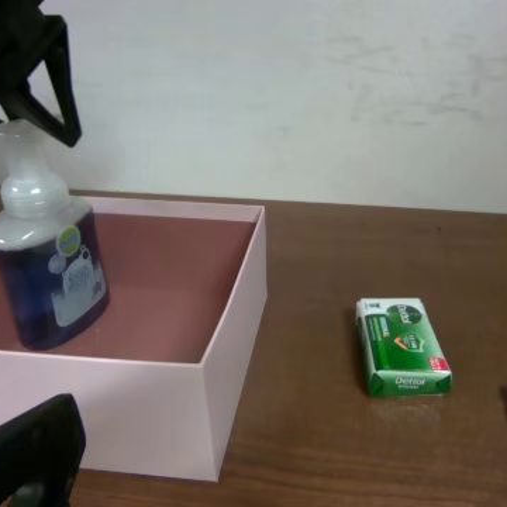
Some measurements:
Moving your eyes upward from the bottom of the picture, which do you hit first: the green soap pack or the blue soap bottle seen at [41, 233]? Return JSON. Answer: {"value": "the green soap pack"}
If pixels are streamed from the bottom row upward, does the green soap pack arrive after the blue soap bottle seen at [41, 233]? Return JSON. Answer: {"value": "no"}
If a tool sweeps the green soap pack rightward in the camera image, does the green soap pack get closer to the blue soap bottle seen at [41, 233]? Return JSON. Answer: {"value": "no"}
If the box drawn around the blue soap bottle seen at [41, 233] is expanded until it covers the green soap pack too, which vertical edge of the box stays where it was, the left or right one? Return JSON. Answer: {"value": "left"}
